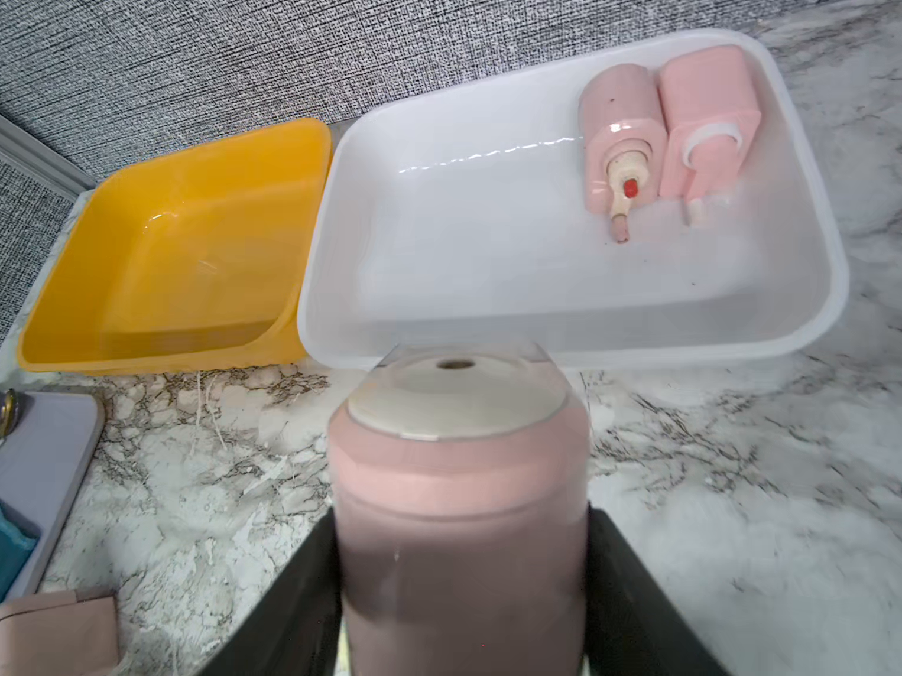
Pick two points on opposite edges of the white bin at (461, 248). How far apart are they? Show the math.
Physical size: about 35.8 cm
Edge pixels: (315, 231), (823, 185)
Apparent size = sqrt((823 - 315)^2 + (231 - 185)^2) = 510 px
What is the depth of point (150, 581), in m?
0.346
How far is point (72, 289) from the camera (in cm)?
47.1
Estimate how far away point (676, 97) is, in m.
0.275
